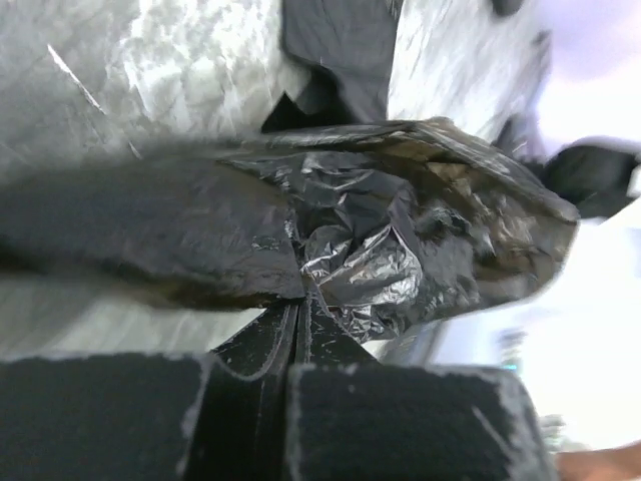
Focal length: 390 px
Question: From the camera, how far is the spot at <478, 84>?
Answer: 431 mm

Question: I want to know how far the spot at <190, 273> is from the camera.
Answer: 120 mm

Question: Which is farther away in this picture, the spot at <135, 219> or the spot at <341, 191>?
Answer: the spot at <341, 191>

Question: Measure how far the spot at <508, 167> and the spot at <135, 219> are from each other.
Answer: 167 mm

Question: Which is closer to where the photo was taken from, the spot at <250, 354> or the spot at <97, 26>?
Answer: the spot at <250, 354>

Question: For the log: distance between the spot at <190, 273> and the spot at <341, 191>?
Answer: 70 mm

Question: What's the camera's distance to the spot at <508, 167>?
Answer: 190 mm

